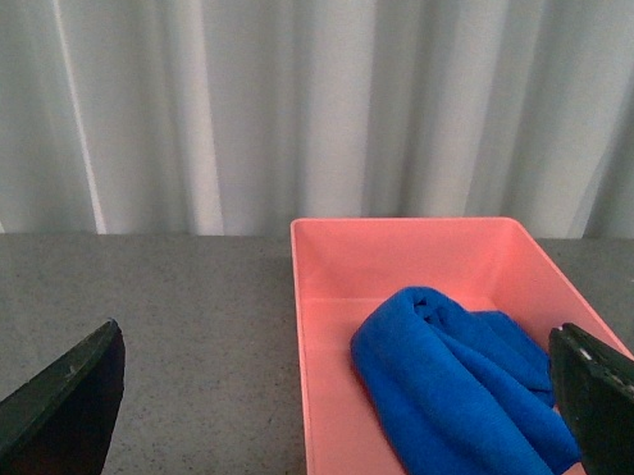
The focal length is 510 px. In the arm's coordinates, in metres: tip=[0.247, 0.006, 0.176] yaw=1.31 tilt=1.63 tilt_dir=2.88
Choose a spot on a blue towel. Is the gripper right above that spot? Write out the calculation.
Blue towel: pixel (459, 402)
Going straight down, the gripper lands: below the image
Gap right in the image ≈ 0.110 m
Gap up in the image ≈ 0.182 m
Image right, in the arm's axes = (cos(yaw), sin(yaw)) = (cos(1.31), sin(1.31)) = (0.258, 0.966)
Image up, in the arm's axes = (-sin(yaw), cos(yaw)) = (-0.966, 0.258)
Move = gap right * image right + gap up * image up = 0.110 * (0.258, 0.966) + 0.182 * (-0.966, 0.258) = (-0.147, 0.153) m
New position = tip + move = (0.247, 0.006) + (-0.147, 0.153) = (0.100, 0.159) m
Distance to move = sqrt((-0.147)^2 + 0.153^2) = 0.212 m
Lined up (within 0.02 m)? 0.212 >= 0.02, so no
